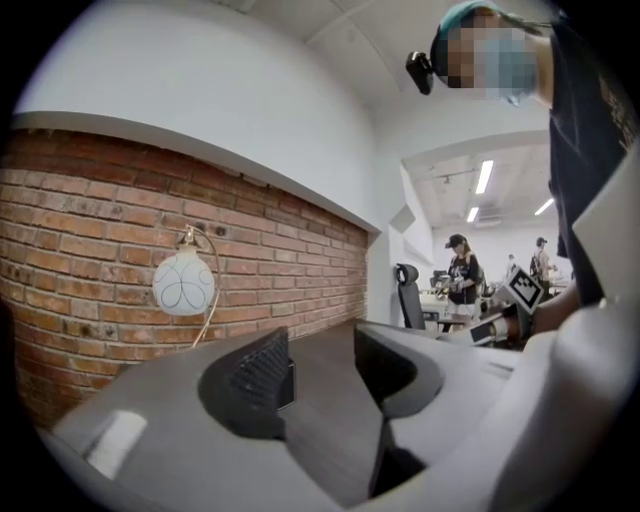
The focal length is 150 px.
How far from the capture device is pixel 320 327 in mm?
781

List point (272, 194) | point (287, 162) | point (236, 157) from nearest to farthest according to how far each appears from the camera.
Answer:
point (236, 157), point (287, 162), point (272, 194)

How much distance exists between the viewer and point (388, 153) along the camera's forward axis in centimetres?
115.9

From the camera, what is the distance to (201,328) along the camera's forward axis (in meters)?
0.398

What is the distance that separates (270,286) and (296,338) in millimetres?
288

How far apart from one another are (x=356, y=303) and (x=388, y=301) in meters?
0.254

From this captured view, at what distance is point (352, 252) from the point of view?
105.7 centimetres

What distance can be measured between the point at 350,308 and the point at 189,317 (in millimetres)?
892

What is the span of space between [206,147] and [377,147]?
1502 millimetres

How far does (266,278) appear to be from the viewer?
593 mm

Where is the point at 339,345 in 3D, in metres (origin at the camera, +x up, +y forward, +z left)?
(-0.394, 0.606, -0.083)

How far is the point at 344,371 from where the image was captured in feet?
1.363

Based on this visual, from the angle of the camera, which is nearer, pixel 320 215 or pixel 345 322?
pixel 320 215

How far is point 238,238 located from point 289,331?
18.04 inches

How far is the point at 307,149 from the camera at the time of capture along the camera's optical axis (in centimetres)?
61.4

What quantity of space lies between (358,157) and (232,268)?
1.087 m

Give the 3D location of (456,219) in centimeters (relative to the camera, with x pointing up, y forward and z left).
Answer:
(128.8, 423.2, -489.5)

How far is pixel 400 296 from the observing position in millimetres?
912

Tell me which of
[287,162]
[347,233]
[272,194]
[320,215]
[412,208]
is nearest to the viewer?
[287,162]

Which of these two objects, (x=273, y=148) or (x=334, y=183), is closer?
(x=273, y=148)

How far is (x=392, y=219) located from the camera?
1.123m

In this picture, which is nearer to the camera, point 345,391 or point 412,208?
point 345,391

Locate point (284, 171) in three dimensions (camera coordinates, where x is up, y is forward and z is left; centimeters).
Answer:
(31.9, 51.9, 13.3)
